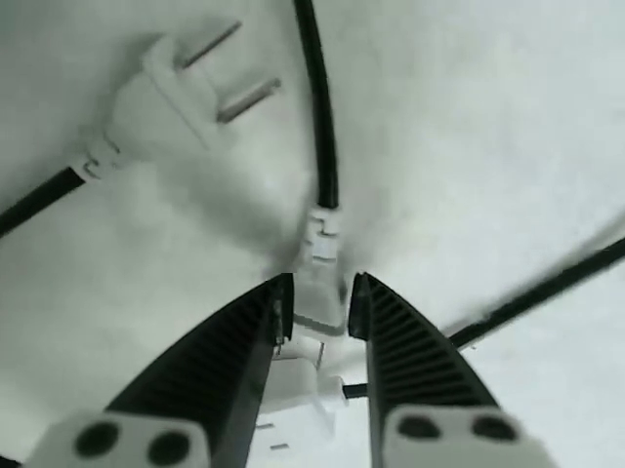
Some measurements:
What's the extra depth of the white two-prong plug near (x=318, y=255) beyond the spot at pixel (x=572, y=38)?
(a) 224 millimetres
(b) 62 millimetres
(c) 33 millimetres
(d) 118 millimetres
c
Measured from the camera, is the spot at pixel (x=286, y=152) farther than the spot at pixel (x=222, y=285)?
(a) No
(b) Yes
a
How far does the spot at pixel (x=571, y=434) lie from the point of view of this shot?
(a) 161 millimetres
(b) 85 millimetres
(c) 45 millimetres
a
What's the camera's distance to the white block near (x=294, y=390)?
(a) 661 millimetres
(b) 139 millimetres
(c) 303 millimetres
b
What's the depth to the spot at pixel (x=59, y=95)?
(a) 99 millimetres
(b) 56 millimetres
a
